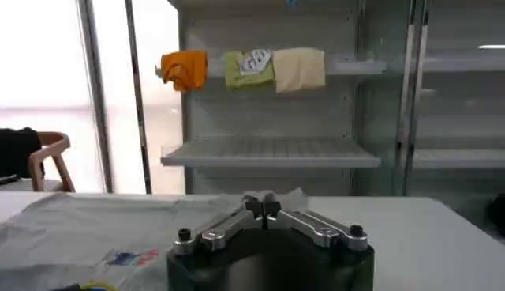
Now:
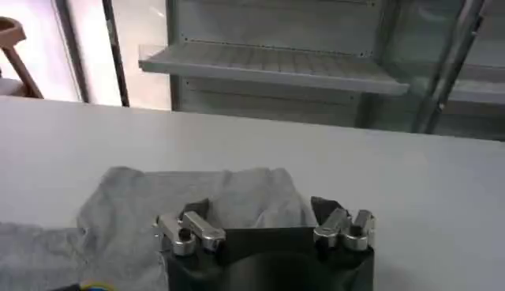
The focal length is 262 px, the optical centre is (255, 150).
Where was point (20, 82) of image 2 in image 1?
[60, 181]
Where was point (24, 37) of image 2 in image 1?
[69, 146]
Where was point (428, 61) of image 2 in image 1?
[390, 138]
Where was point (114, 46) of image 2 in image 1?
[143, 147]
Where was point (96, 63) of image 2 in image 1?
[123, 161]
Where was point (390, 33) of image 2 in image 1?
[363, 118]
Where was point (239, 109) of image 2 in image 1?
[245, 191]
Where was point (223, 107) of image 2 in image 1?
[231, 190]
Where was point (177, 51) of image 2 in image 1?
[190, 147]
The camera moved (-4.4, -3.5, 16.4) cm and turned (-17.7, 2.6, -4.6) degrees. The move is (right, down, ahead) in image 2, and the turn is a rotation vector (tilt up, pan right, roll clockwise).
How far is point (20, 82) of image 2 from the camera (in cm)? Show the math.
Match in image 1: (60, 181)
Lens distortion: small
With the camera's turn undone = (60, 181) rotated by (17.7, -2.6, 4.6) degrees = (38, 82)
Shift in x = 38 - 20 = 18 px
Pixels from centre = 38 - 255 = -217 px
Depth = (focal length × move right - pixels from centre × move ahead) / shift = (262 × (-4.4) - (-217) × 16.4) / 18 = (-1152.8 - (-3558.8)) / 18 = 2406 / 18 = 133.7 cm
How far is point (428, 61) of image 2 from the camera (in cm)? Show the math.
Match in image 1: (390, 138)
Lens distortion: small
With the camera's turn undone = (390, 138) rotated by (17.7, -2.6, 4.6) degrees = (386, 66)
Shift in x = 386 - 428 = -42 px
Pixels from centre = 386 - 255 = 131 px
Depth = (focal length × move right - pixels from centre × move ahead) / shift = (262 × (-4.4) - 131 × 16.4) / (-42) = (-1152.8 - 2148.4) / (-42) = -3301.2 / (-42) = 78.6 cm
